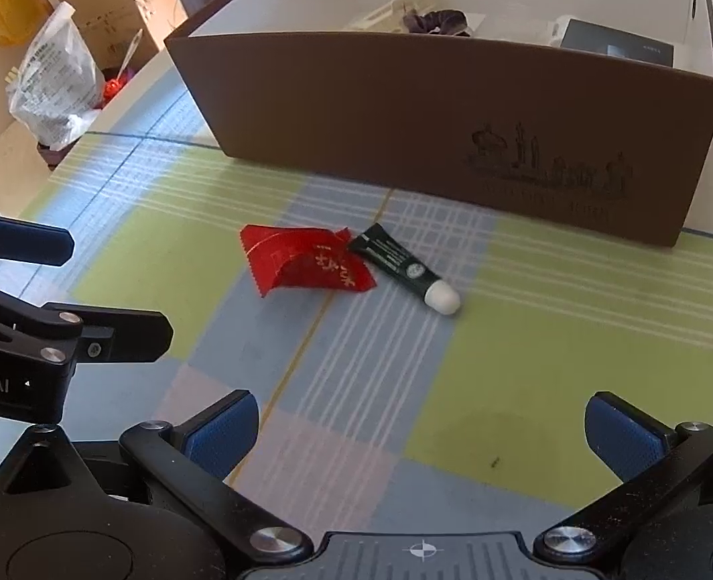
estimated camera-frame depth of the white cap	26 cm
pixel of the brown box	column 458, row 113
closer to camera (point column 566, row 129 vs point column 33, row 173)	point column 566, row 129
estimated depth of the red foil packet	28 cm
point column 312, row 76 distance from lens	27 cm
